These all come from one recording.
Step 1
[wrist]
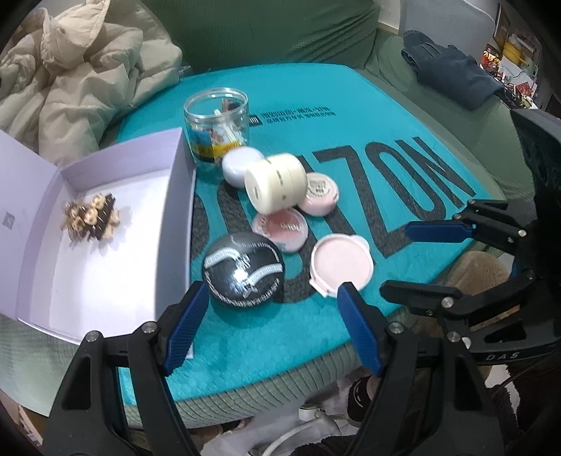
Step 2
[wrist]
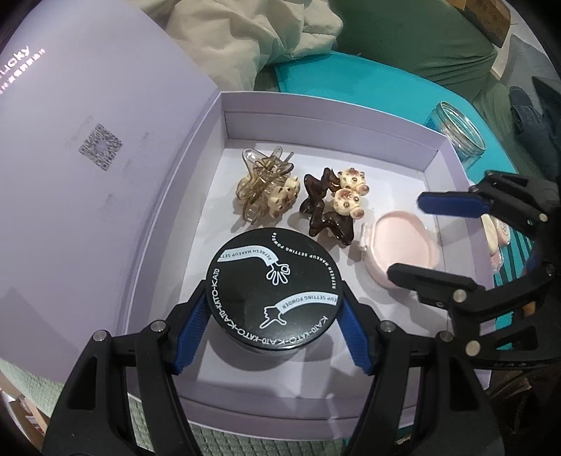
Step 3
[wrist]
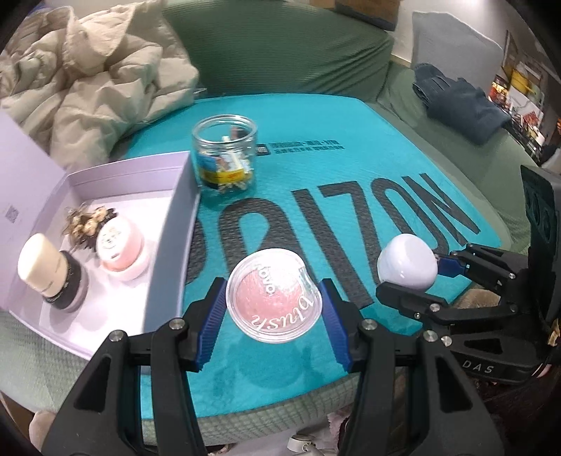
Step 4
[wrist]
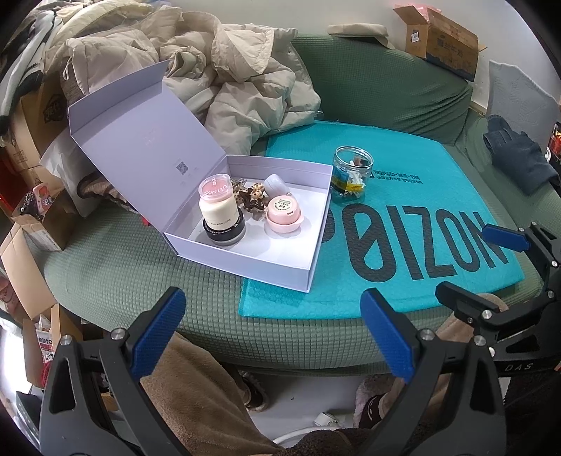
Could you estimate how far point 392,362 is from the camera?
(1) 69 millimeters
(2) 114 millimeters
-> (1) 69 millimeters
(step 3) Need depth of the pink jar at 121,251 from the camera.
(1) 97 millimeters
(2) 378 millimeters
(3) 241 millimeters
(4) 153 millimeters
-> (4) 153 millimeters
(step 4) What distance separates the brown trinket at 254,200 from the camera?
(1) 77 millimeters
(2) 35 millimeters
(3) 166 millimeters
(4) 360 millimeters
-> (4) 360 millimeters
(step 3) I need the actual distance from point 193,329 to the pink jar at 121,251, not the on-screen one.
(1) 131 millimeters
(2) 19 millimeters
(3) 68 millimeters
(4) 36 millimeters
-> (1) 131 millimeters
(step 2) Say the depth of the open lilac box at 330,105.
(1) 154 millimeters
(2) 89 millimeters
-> (1) 154 millimeters
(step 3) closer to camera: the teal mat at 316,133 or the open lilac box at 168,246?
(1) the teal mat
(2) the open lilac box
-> (2) the open lilac box
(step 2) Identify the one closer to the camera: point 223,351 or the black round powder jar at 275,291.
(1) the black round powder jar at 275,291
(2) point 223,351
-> (1) the black round powder jar at 275,291
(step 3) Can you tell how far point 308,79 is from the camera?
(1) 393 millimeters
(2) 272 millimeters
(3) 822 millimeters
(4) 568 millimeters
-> (4) 568 millimeters
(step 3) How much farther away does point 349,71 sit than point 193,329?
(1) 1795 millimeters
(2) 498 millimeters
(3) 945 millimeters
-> (2) 498 millimeters
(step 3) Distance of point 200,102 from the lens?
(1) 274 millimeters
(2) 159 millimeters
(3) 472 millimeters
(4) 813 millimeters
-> (3) 472 millimeters
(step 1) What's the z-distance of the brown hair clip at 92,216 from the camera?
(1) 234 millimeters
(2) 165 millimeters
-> (2) 165 millimeters
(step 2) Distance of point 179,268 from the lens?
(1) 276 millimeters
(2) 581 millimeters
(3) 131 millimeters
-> (3) 131 millimeters
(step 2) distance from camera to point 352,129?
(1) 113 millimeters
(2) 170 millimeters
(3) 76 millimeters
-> (2) 170 millimeters
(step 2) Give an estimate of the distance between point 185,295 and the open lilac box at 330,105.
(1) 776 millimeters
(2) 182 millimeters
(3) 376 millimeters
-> (2) 182 millimeters
